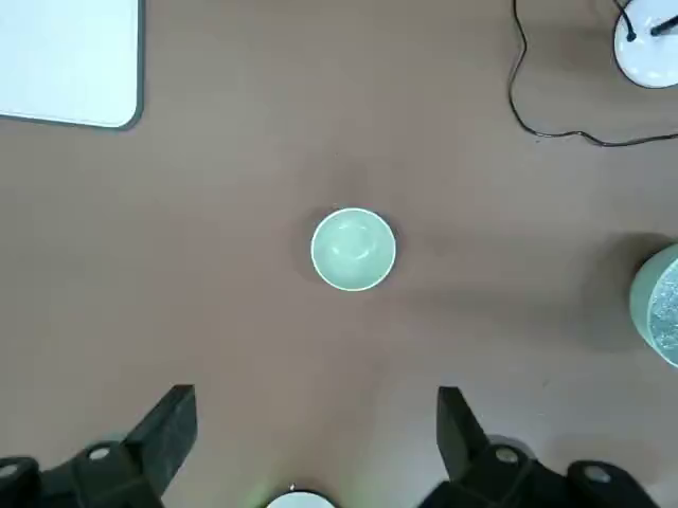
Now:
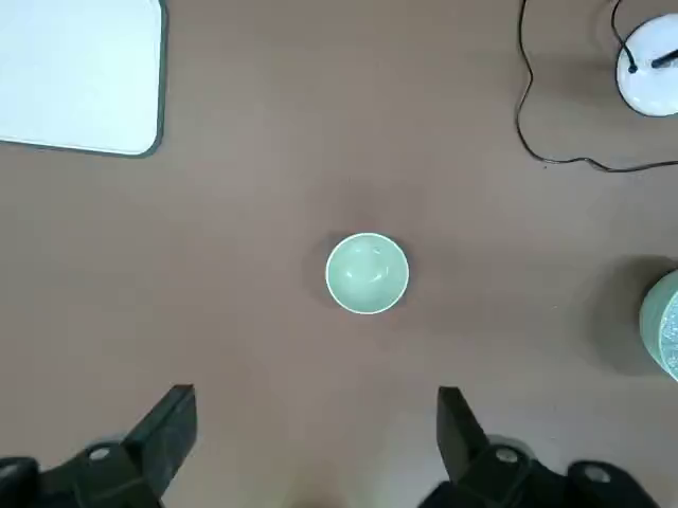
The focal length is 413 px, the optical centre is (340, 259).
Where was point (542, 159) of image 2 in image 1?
[535, 132]
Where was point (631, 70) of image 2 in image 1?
[629, 38]
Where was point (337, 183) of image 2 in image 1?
[323, 157]
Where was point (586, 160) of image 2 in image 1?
[580, 133]
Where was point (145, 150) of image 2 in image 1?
[126, 122]
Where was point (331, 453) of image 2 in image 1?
[318, 429]
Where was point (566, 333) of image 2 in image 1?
[555, 312]
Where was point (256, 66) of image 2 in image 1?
[239, 34]
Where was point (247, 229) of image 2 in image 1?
[231, 204]
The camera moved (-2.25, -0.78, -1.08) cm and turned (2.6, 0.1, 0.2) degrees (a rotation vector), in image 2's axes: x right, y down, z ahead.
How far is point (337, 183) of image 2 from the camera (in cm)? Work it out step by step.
In image 1: (323, 157)
Lens distortion: small
Corrected for the turn = (323, 157) rotated by (-2.6, -0.1, -0.2) degrees = (322, 177)
Disparity in x = 322 - 337 = -15 px
Pixels from centre = 322 - 340 = -18 px
Depth = (focal length · move right - pixels from centre · move ahead) / disparity = (413 · (-2.25) - (-18) · (-1.08)) / (-15) = (-929.25 - 19.44) / (-15) = -948.69 / (-15) = 63.2 cm
